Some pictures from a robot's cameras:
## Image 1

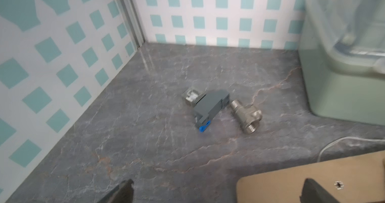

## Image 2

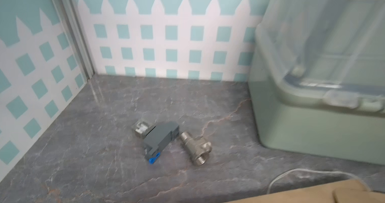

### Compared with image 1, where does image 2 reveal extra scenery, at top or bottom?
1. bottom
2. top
2. top

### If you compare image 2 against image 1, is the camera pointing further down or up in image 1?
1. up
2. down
2. down

